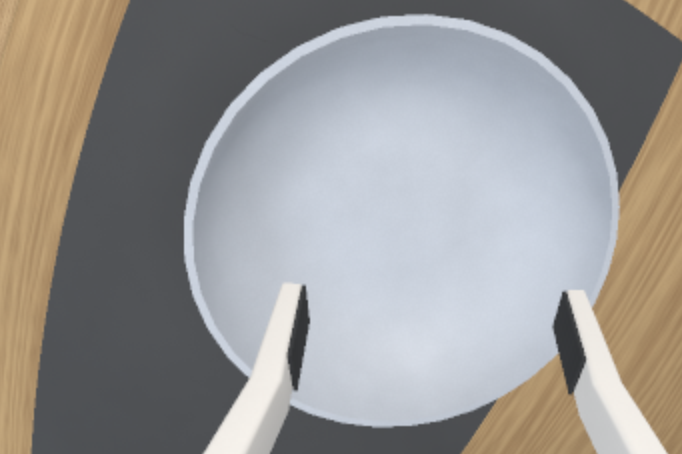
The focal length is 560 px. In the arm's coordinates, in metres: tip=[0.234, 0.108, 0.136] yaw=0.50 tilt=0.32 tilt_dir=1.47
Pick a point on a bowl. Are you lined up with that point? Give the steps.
Bowl: at (403, 215)
Going straight down, the gripper lands at: (388, 207)
Offset right in the image ≈ 0.006 m
Offset up in the image ≈ -0.004 m
Image right, in the arm's axes = (cos(yaw), sin(yaw)) = (cos(0.50), sin(0.50)) = (0.878, 0.479)
Image up, in the arm's axes = (-sin(yaw), cos(yaw)) = (-0.479, 0.878)
Move = offset right · image right + offset up · image up = 0.006 · (0.878, 0.479) + (-0.004) · (-0.479, 0.878) = (0.007, -0.001) m
Target = tip + move = (0.234, 0.108) + (0.007, -0.001) = (0.241, 0.107) m
Length of the move = √(0.007² + (-0.001)²) = 0.007 m
Lined up (within 0.02 m)? 0.007 < 0.02, so yes
